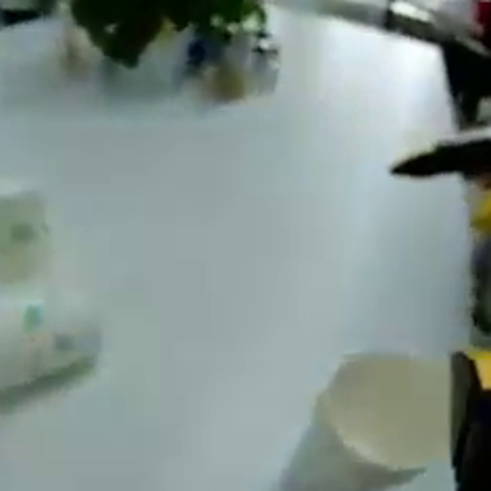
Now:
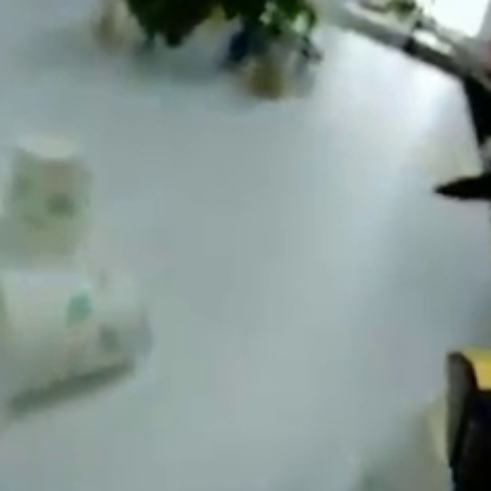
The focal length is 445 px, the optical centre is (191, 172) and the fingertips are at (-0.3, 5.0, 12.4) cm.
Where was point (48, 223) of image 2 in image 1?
[12, 250]
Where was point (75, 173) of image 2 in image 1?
[30, 205]
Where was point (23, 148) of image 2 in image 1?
out of view
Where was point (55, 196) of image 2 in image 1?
[15, 226]
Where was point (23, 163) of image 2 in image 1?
out of view
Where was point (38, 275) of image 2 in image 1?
[3, 298]
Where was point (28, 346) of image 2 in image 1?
out of view
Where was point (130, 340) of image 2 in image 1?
[83, 345]
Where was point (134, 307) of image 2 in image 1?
[84, 316]
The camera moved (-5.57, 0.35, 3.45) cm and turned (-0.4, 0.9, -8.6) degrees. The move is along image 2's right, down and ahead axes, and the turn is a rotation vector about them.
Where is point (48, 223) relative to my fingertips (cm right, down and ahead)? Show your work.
Same point in image 1: (12, 250)
Lens distortion: too large to triangulate
Estimated depth ≈ 30.1 cm
Right of the camera ≈ -10.0 cm
Down from the camera ≈ 3.6 cm
Offset = (right, down, depth) − fingertips = (-10.0, 3.6, 30.1) − (-0.3, 5.0, 12.4) = (-9.7, -1.4, 17.7) cm
Is that point where the fingertips would close? no
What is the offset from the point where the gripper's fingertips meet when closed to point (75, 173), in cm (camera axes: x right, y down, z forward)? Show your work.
Same point in image 1: (30, 205)
Lens distortion: too large to triangulate
Estimated depth ≈ 29.9 cm
Right of the camera = (x − centre x) × depth ÷ focal length = (75 − 191) × 29.9 ÷ 445 = -7.8 cm
Down from the camera = (y − centre y) × depth ÷ focal length = (173 − 172) × 29.9 ÷ 445 = 0.1 cm
Offset = (right, down, depth) − fingertips = (-7.8, 0.1, 29.9) − (-0.3, 5.0, 12.4) = (-7.5, -4.9, 17.5) cm
Is that point where the fingertips would close? no
